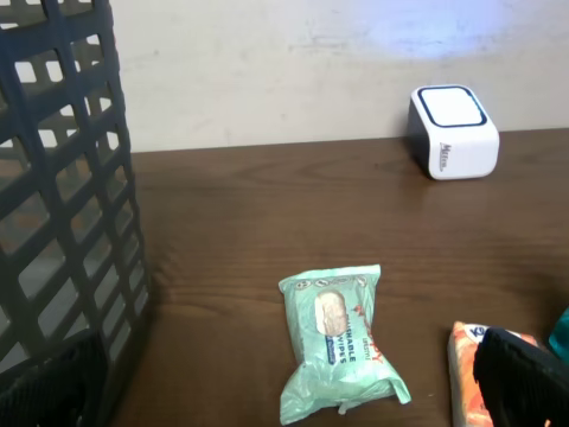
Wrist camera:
Check whether the green packet at pixel <344, 377> sits less than 0.09m away from the jaw tips. True or false?
false

